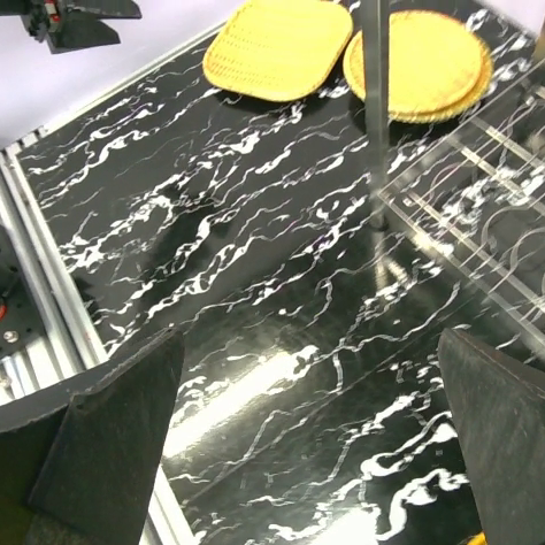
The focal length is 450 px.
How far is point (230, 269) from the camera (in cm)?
54.4
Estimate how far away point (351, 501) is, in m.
0.42
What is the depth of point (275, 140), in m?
0.61
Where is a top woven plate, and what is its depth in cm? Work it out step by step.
Position in the image: (278, 48)
Edge pixels: (207, 50), (342, 50)
Size in the image = 342 - 207 = 135 px
Actual size ~ 20.6 cm
Distance = focal length * actual size / size in the image = 450 * 20.6 / 135 = 68.7 cm
